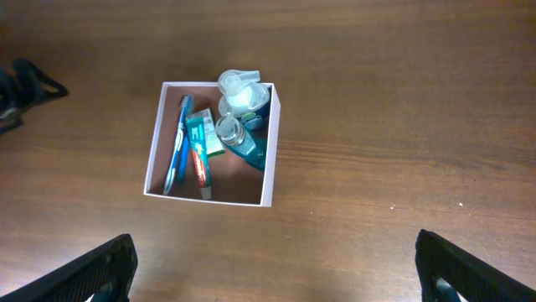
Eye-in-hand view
How much approach distance remains between the fingertips and the blue toothbrush at x=187, y=101?
1. 249.5 centimetres
2. 137.7 centimetres
3. 42.0 centimetres
4. 76.0 centimetres
3. 42.0 centimetres
Estimate depth: the toothpaste tube at x=194, y=122.
1. 24.0 centimetres
2. 47.6 centimetres
2. 47.6 centimetres
For alignment with the toothpaste tube at x=194, y=122, what lateral step should the arm take?
1. 12.7 centimetres to the right
2. 12.7 centimetres to the left
2. 12.7 centimetres to the left
